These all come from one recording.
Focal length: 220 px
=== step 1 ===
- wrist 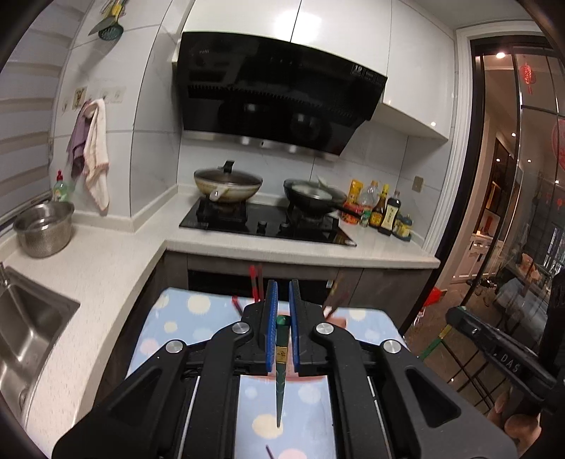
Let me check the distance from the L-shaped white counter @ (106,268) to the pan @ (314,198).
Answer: 823 millimeters
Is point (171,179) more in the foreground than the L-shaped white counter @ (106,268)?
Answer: no
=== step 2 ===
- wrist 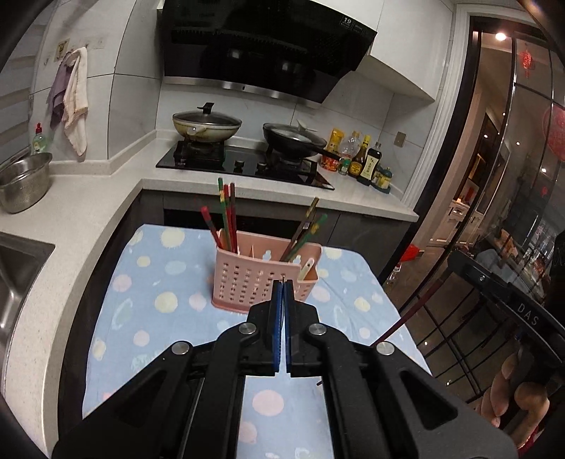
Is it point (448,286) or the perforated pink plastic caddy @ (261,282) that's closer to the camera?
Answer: the perforated pink plastic caddy @ (261,282)
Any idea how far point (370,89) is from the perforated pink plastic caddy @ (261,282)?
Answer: 1413 millimeters
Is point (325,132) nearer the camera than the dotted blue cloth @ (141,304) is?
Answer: no
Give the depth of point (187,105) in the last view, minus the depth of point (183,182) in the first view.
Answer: -190 millimeters
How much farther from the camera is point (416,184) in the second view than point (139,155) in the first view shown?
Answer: 426 millimeters
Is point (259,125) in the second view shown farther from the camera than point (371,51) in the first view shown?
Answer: yes
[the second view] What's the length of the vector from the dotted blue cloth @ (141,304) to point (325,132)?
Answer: 1308 millimeters
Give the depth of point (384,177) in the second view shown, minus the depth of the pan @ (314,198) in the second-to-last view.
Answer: 231 millimeters
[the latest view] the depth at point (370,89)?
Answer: 1132 millimeters
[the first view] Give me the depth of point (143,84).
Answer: 474 millimeters
